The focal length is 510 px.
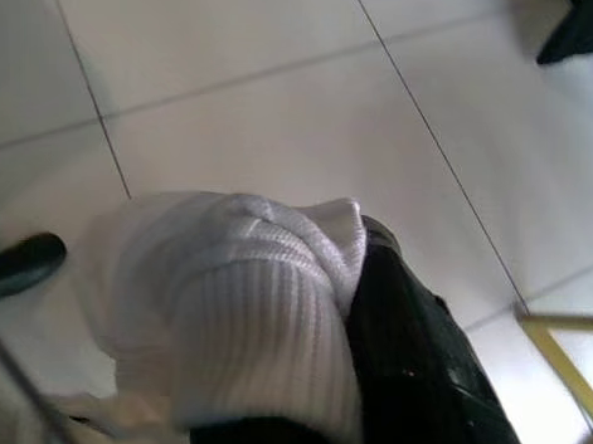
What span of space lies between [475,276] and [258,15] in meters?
0.634

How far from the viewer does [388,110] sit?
95.3 centimetres

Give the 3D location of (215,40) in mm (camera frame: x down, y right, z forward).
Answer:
(-342, -152, 947)

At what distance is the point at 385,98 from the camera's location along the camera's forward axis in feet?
3.145

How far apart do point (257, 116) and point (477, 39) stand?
1.585 ft

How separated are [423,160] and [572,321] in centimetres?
36.4

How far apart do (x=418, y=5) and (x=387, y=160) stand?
0.353 metres

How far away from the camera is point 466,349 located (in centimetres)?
8.0

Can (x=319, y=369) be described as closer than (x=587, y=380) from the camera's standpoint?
Yes

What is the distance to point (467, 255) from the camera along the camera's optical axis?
2.944ft

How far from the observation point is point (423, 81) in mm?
979

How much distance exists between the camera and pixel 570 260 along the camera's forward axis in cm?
92.1

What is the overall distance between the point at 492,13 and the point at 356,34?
30.1 centimetres

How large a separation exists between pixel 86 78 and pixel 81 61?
38mm

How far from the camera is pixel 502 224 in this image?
0.921 metres

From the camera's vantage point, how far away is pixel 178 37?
939 mm

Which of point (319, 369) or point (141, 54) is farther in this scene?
point (141, 54)

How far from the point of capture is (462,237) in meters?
0.905

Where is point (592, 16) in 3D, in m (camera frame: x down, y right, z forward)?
(-0.354, 0.511, 0.880)

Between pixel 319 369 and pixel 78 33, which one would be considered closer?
pixel 319 369

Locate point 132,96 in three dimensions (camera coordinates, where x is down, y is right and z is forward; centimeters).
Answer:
(-22.6, -29.4, 89.5)
